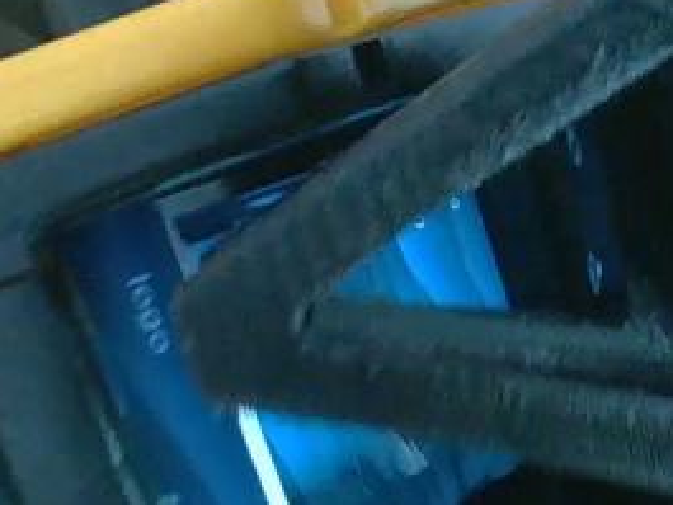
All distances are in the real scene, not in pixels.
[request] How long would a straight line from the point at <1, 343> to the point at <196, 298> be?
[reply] That's roughly 1.4 inches.
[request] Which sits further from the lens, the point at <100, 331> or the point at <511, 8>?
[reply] The point at <511, 8> is further away.
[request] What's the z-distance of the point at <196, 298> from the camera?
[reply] About 4.5 inches from the camera.
